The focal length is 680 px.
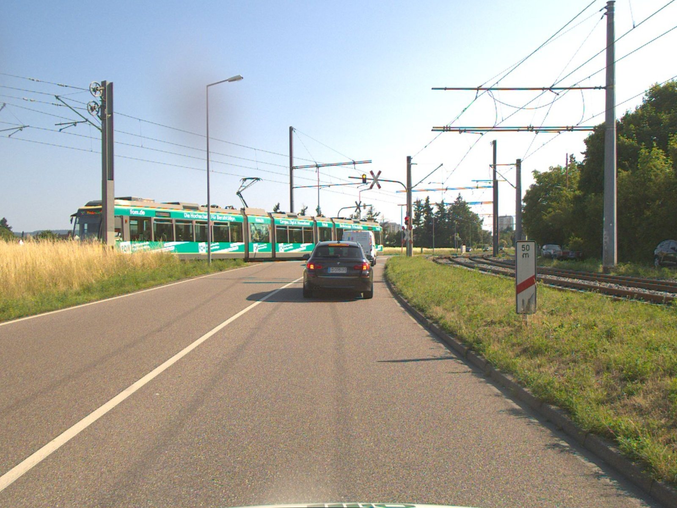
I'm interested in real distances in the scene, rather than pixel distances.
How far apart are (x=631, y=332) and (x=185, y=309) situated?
380 inches

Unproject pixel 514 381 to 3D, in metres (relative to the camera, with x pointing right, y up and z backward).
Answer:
(1.87, -1.29, -7.31)

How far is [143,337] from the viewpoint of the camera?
34.4 feet

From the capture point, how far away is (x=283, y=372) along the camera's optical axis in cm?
791

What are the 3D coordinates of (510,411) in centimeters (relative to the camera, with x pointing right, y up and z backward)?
(157, -138, -631)

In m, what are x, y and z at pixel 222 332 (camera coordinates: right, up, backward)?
(-1.89, -1.22, -11.09)

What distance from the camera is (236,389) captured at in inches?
274

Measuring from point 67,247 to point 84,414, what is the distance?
56.3 ft

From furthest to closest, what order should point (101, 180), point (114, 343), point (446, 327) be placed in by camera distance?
point (101, 180) → point (446, 327) → point (114, 343)

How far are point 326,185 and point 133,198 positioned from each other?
2256cm

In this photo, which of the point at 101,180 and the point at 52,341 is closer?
the point at 52,341

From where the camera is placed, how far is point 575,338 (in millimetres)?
7951

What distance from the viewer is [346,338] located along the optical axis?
10.8 m

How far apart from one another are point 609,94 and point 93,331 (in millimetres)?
25151

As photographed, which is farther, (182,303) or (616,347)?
(182,303)

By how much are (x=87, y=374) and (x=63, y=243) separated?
642 inches

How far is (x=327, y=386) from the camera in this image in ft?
23.5

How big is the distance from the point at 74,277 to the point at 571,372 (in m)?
15.9

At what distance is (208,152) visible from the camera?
105 feet

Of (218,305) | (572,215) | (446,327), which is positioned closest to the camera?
(446,327)

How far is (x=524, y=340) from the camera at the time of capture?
931 cm

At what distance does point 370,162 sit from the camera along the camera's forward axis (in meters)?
55.1

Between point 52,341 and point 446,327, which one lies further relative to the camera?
point 446,327
